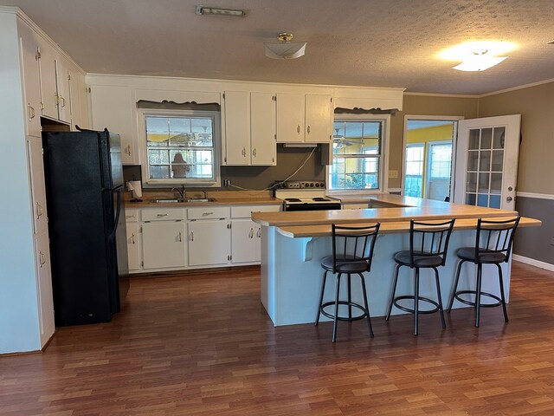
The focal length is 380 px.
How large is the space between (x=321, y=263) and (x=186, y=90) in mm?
2717

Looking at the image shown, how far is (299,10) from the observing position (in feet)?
8.07

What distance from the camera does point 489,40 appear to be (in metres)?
3.06

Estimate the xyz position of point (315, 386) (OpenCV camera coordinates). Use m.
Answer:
(0.23, 1.06, 2.27)

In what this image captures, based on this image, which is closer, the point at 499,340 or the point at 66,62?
the point at 499,340

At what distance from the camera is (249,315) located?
10.8 ft

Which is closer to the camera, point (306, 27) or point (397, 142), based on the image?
point (306, 27)

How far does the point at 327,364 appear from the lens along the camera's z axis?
2.52 meters

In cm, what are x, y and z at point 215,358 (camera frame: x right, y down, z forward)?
(-42, 102, 260)

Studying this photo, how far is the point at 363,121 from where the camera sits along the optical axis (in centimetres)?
534

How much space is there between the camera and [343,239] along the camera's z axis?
3.12 meters

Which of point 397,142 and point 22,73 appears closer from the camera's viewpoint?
point 22,73

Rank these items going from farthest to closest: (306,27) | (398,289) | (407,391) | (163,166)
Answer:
1. (163,166)
2. (398,289)
3. (306,27)
4. (407,391)

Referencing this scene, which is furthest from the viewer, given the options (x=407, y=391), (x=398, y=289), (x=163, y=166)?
(x=163, y=166)

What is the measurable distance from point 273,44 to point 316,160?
97.8 inches

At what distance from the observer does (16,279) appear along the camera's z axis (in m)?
2.63

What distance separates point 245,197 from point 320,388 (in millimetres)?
3124

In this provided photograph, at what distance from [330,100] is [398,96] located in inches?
39.3

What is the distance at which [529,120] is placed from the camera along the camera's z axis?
4.89 meters

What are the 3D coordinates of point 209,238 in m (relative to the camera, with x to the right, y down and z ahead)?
(-0.80, 0.36, 4.52)

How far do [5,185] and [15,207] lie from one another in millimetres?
159

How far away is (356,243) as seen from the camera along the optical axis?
2.87 metres

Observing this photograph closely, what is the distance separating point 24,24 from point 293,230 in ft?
7.48
